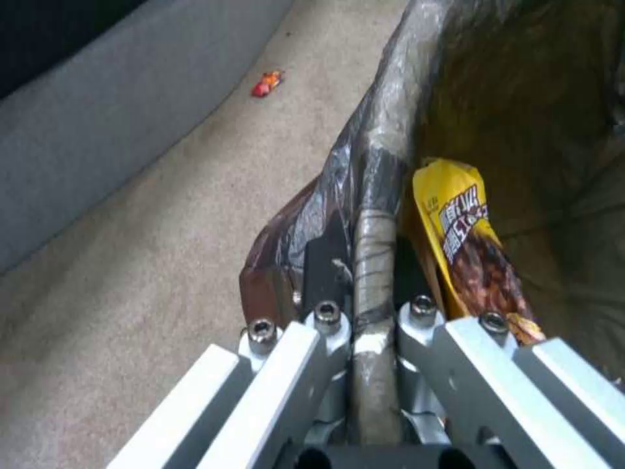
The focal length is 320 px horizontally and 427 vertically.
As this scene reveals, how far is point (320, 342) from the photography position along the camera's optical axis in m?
0.083

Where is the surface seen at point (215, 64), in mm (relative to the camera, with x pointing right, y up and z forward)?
(-184, 246, 602)

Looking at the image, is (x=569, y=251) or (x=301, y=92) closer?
(x=569, y=251)

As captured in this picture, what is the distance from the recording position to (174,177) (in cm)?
55.7

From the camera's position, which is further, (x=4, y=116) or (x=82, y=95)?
(x=82, y=95)

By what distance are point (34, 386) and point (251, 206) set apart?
335mm

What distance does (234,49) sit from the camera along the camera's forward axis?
64.0cm

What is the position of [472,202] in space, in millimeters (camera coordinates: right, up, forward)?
(108, 17, 212)

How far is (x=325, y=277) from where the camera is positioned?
0.358 ft

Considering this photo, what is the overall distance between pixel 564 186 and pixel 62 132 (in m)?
0.551

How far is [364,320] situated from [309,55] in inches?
29.51

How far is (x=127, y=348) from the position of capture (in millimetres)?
411

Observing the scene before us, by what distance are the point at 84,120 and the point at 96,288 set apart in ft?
0.580

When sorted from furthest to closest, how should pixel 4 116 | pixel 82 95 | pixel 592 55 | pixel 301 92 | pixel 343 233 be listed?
pixel 301 92 > pixel 82 95 > pixel 4 116 > pixel 592 55 > pixel 343 233

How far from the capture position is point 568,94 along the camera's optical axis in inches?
7.43

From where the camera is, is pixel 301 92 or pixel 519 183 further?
pixel 301 92

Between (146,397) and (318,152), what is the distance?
0.404m

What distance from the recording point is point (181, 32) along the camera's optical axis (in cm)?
50.9

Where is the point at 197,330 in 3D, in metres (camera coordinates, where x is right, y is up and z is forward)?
(-0.157, -0.098, 0.432)

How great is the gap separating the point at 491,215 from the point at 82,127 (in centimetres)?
50.7

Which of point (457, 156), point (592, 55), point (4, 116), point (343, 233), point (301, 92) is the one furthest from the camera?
point (301, 92)

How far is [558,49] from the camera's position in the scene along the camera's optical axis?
0.169m

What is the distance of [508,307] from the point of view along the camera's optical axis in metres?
0.191
